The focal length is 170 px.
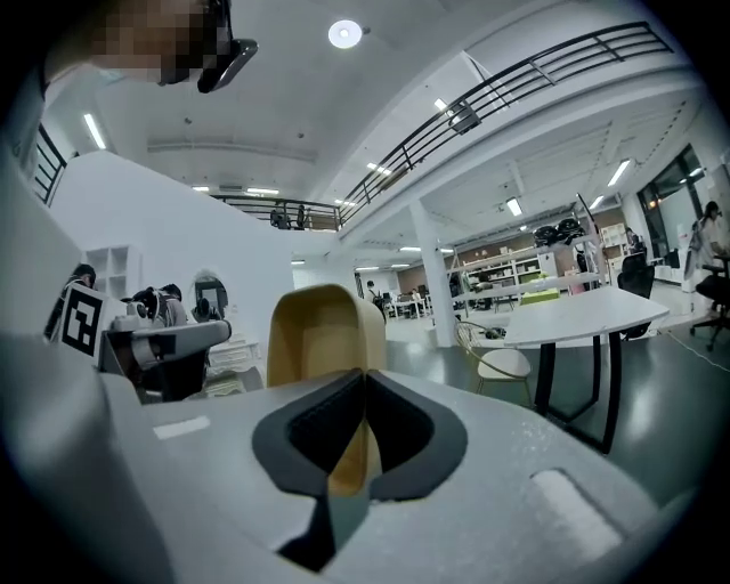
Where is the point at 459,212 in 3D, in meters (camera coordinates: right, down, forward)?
(2.095, -1.648, 3.441)

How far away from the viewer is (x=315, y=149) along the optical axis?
4.335 metres

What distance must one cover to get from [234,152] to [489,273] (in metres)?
9.345

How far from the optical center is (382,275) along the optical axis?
7640 mm

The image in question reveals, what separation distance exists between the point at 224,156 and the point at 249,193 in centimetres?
168.5

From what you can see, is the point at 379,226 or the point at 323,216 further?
the point at 323,216

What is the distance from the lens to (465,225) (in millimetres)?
4117

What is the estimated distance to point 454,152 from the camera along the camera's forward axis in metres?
1.707

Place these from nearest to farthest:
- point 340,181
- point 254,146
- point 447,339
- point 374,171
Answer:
point 447,339, point 374,171, point 254,146, point 340,181

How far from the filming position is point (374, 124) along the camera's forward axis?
296.5 cm

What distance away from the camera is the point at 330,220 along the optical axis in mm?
4502

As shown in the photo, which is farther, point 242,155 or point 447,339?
point 242,155

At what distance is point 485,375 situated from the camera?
0.720 metres

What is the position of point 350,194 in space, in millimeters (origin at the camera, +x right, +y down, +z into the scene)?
(-364, -2243, 3936)

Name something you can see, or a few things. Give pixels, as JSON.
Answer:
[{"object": "container", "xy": [326, 330]}]

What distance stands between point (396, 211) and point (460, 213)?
1.888m

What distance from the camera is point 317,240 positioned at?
393.3 cm

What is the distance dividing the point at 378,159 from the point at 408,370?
6209mm
